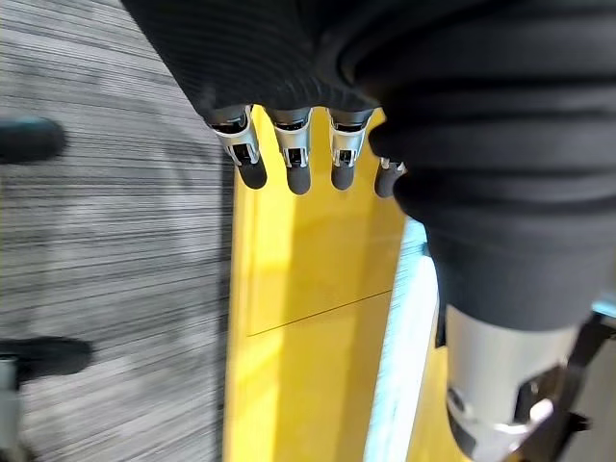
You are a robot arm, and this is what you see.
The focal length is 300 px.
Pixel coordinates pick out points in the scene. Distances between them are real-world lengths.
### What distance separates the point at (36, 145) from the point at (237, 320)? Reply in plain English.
The distance of the point at (36, 145) from the point at (237, 320) is about 0.421 meters.

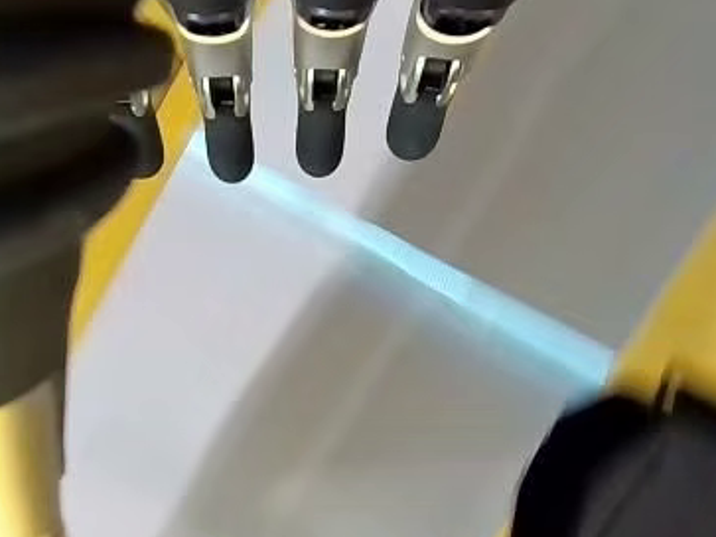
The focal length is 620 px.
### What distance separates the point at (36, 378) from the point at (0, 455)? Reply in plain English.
The distance of the point at (36, 378) from the point at (0, 455) is about 0.011 meters.

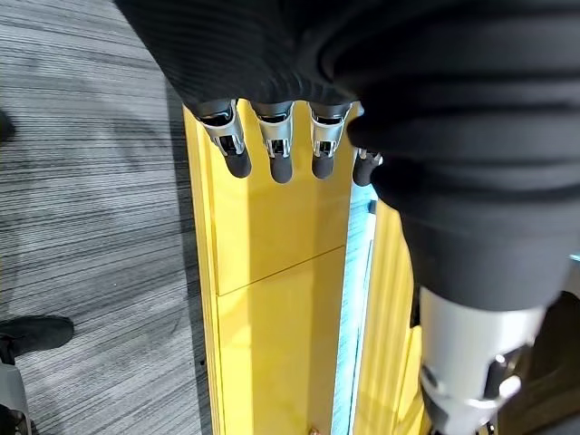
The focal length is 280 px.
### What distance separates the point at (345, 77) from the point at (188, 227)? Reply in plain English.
The distance of the point at (345, 77) from the point at (188, 227) is about 0.692 meters.

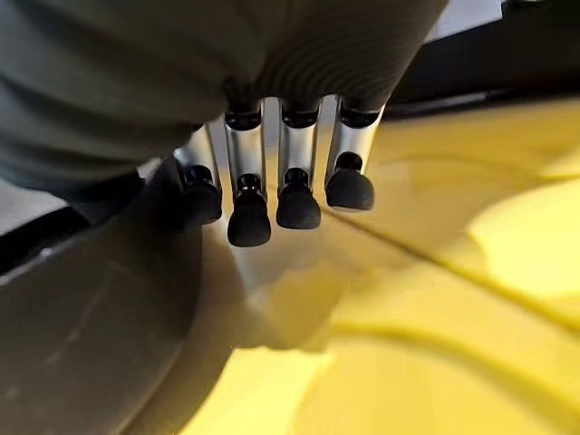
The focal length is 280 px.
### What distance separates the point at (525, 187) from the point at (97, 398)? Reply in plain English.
The distance of the point at (525, 187) from the point at (97, 398) is about 0.214 meters.

